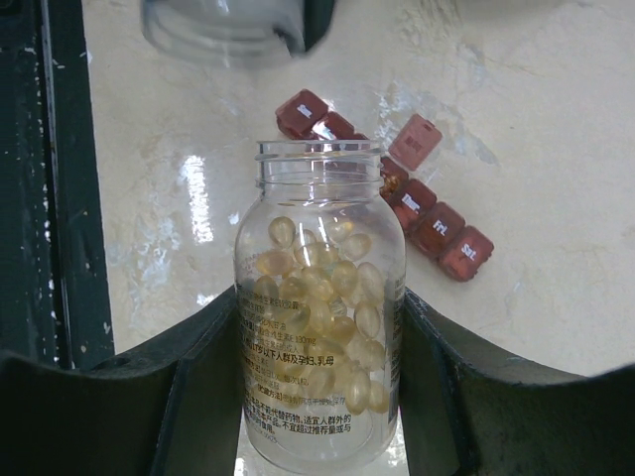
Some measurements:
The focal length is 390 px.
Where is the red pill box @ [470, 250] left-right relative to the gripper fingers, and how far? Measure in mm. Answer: 112 to the right
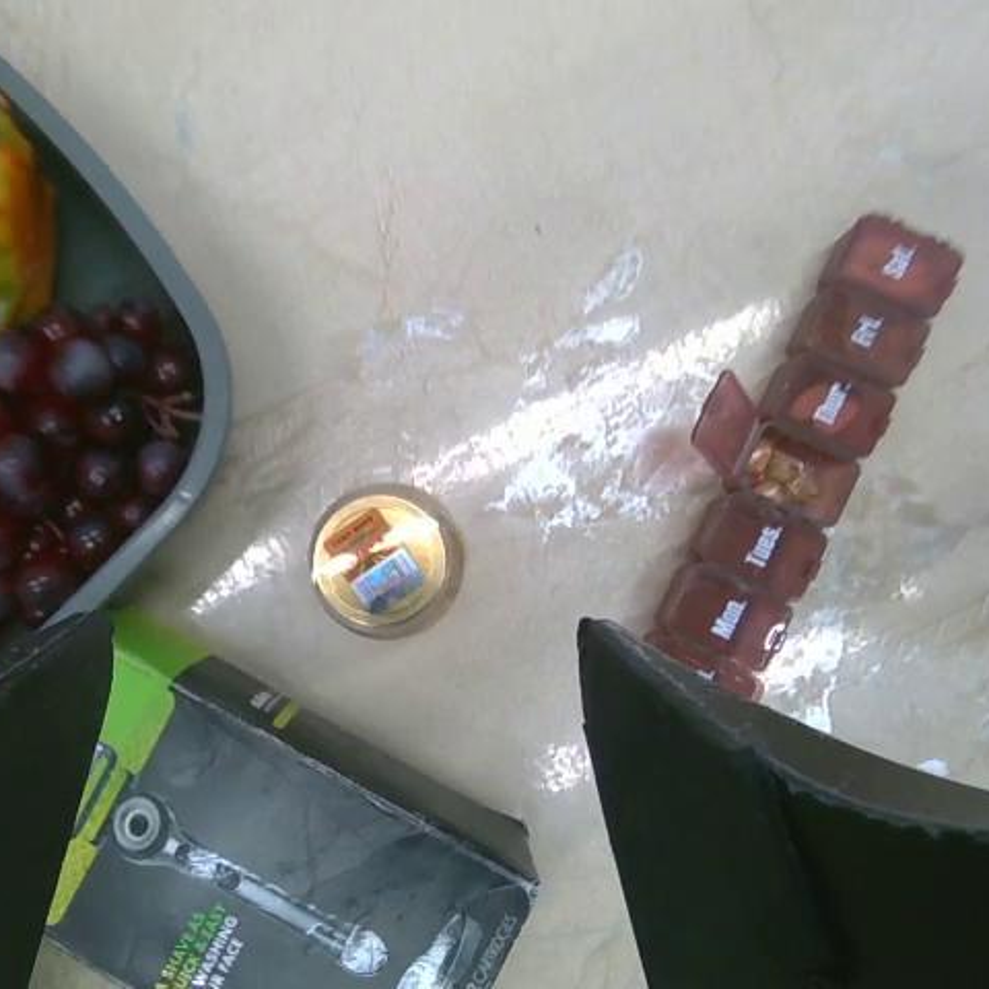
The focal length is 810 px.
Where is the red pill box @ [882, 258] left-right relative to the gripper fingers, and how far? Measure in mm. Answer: 188 to the right
